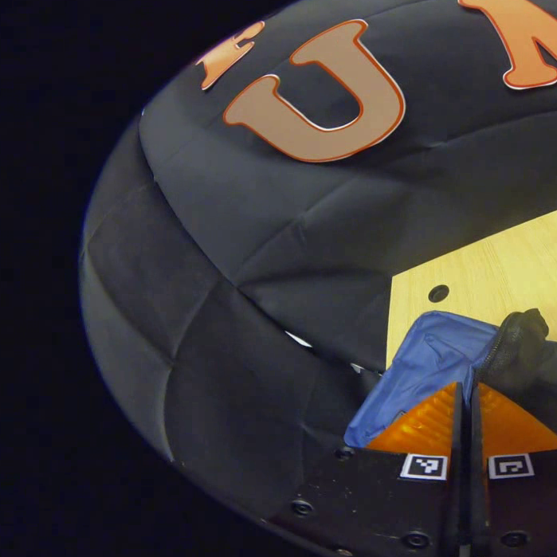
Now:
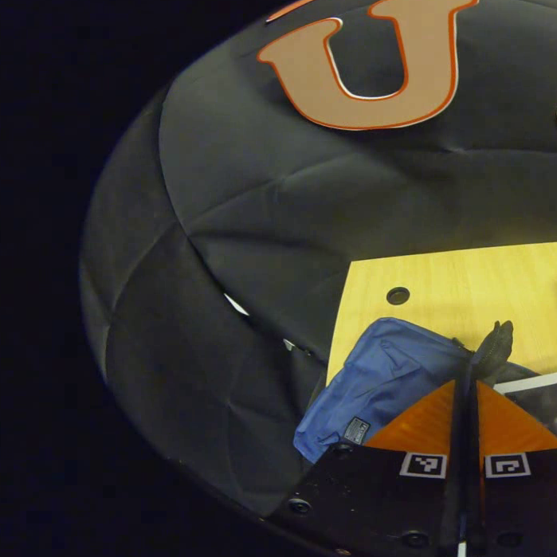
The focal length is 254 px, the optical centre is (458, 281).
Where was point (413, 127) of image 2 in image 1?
[389, 138]
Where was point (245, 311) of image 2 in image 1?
[307, 344]
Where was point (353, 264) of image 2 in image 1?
[394, 278]
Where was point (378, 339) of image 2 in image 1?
[423, 333]
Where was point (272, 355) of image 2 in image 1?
[339, 377]
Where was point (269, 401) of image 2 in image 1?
[344, 419]
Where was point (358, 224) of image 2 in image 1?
[384, 237]
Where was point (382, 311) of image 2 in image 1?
[426, 310]
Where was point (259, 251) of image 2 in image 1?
[303, 283]
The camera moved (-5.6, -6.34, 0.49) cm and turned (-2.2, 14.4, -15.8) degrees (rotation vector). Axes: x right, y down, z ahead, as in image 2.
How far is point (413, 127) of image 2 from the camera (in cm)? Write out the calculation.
Same point in image 1: (389, 138)
Lens distortion: too large to triangulate
Estimated depth ≈ 33.7 cm
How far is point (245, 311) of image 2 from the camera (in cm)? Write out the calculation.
Same point in image 1: (307, 344)
Lens distortion: too large to triangulate
Estimated depth ≈ 51.7 cm
